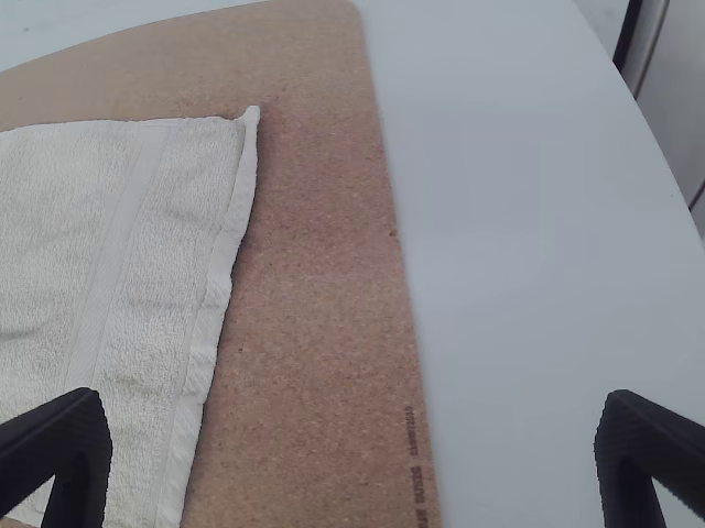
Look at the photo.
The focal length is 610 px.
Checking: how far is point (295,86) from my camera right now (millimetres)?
379 millimetres
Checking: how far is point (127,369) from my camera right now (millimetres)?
287 millimetres
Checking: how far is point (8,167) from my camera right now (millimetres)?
364 millimetres
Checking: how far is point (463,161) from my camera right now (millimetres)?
343 millimetres
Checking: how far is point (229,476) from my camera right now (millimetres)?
264 millimetres
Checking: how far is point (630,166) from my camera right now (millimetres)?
338 millimetres
